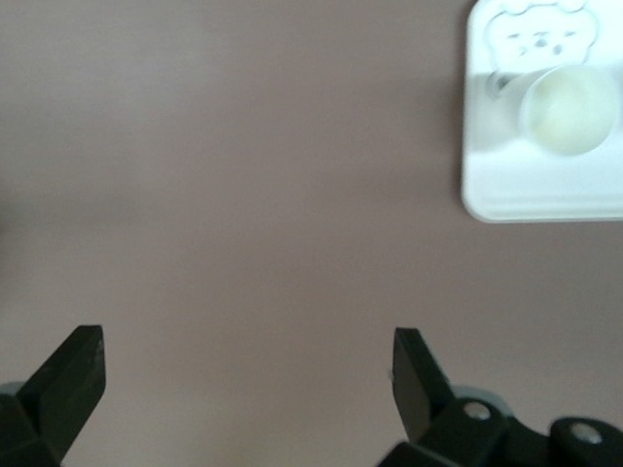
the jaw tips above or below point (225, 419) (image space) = above
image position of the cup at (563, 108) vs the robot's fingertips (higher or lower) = higher
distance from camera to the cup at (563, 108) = 452 millimeters
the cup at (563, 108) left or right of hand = right
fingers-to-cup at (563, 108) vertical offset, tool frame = 91 millimeters up
